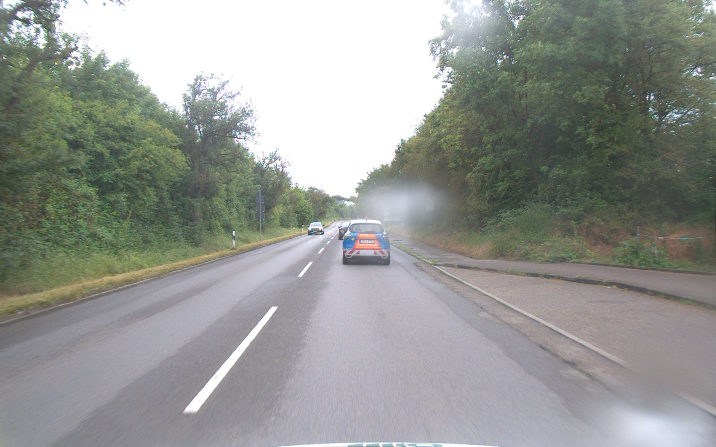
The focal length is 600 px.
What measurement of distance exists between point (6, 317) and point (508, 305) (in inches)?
345

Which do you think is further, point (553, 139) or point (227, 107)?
point (227, 107)

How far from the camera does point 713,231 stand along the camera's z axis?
66.9ft

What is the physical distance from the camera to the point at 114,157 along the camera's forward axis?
85.1 feet

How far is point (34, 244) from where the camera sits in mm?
17528

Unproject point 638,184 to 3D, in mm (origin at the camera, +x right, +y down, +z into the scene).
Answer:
(10019, -1234, 21938)

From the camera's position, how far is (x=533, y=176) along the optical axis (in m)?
26.4

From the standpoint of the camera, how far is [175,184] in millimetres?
33282

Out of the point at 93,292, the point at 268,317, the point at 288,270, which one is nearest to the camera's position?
the point at 268,317

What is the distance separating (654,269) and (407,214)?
44.9 metres

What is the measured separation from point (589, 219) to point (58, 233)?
18431mm

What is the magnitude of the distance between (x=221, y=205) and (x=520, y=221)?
29.0m

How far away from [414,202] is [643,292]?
152 ft

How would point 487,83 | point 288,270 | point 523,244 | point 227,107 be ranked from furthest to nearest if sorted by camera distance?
point 227,107, point 487,83, point 523,244, point 288,270

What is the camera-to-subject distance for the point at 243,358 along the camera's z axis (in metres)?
6.76

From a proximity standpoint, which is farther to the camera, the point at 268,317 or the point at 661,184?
the point at 661,184

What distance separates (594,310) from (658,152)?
1407 centimetres

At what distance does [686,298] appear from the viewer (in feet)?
35.3

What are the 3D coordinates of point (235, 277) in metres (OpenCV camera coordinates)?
(-3.63, 1.55, 17.05)

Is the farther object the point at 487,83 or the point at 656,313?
the point at 487,83

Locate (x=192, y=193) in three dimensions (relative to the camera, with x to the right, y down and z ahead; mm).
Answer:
(-9809, -1470, 34525)

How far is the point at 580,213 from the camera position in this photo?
2204cm

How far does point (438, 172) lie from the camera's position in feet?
121
